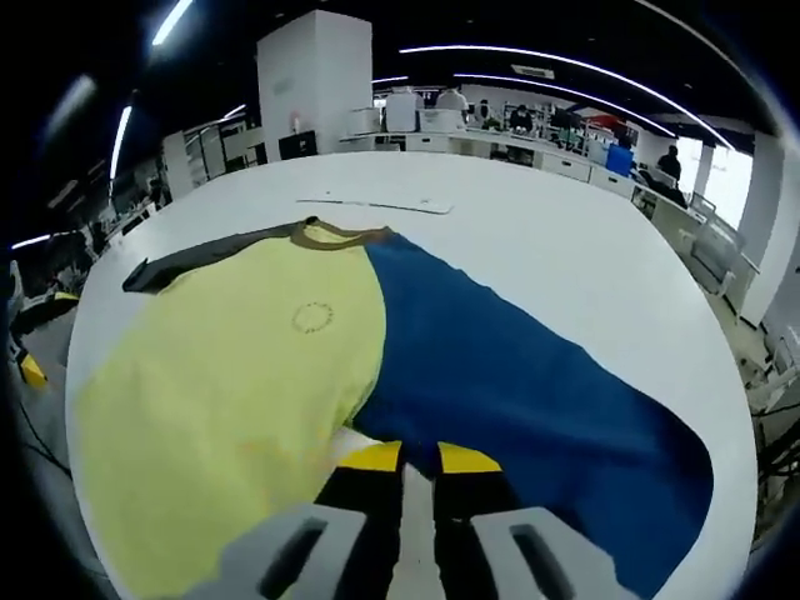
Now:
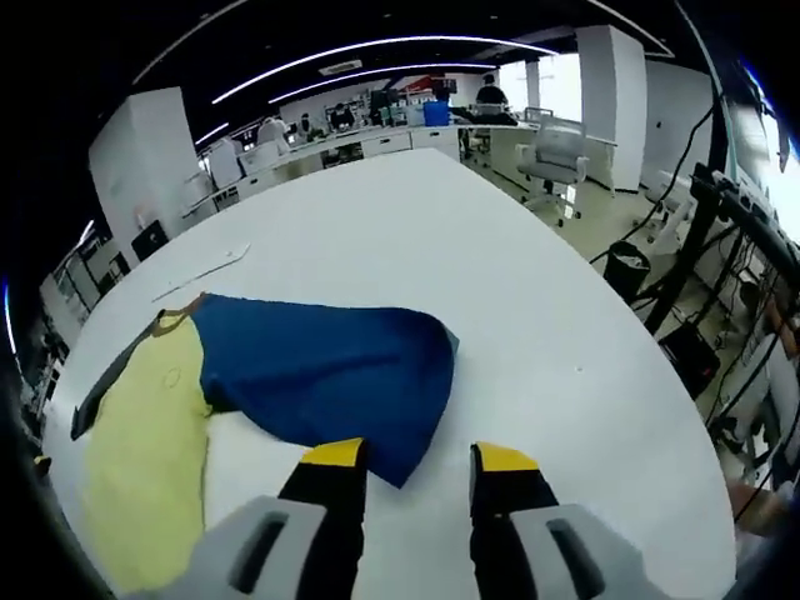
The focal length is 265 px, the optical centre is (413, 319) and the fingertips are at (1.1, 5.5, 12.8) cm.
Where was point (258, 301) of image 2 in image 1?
[481, 287]
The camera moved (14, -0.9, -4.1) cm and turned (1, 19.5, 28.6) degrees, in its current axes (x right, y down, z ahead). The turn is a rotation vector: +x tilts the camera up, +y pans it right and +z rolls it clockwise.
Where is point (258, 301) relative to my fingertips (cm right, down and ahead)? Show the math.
In image 1: (481, 287)
Lens distortion: too large to triangulate
Estimated depth ≈ 25.7 cm
Right of the camera ≈ -17.2 cm
Down from the camera ≈ -2.0 cm
From the fingertips = (right, down, depth) − fingertips = (-17.2, -2.0, 25.7) − (1.1, 5.5, 12.8) = (-18.3, -7.5, 12.9) cm
Between the fingers? no
